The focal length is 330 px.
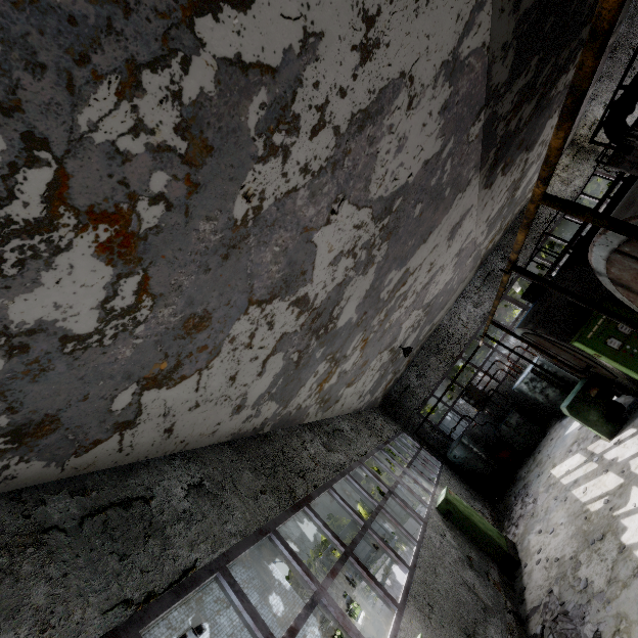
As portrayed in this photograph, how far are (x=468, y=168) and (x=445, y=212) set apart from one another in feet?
3.88

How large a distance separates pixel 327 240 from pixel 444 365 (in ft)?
49.1

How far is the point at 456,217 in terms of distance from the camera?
1002 cm

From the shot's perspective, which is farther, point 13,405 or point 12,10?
point 13,405

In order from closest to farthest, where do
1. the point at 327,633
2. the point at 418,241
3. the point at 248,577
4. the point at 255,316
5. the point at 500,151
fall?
1. the point at 255,316
2. the point at 418,241
3. the point at 500,151
4. the point at 327,633
5. the point at 248,577

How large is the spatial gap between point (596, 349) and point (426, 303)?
5.94m

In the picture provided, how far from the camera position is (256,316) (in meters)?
5.17

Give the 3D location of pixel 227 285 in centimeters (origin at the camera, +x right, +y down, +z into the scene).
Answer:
(-120, -44, 431)

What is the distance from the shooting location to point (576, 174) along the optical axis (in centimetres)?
1736

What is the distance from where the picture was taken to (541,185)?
11.3 ft

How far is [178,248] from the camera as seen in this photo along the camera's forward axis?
136 inches

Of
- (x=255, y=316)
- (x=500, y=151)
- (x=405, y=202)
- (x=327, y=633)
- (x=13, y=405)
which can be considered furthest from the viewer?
(x=327, y=633)

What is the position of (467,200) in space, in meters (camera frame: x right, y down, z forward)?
(4.55, -3.61, 9.94)

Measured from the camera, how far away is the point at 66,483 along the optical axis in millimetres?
4045

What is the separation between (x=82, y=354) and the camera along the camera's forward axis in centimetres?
333

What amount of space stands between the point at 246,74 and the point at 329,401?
30.8ft

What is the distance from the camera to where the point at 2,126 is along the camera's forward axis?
2.05 meters

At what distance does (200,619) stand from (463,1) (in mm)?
37968

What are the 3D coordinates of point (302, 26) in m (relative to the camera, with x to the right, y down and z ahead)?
(-0.16, -2.80, 3.11)

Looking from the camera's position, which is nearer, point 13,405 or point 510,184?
point 13,405

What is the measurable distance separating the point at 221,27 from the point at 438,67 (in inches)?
155

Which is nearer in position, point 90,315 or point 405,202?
point 90,315

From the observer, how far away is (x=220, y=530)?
4.80m
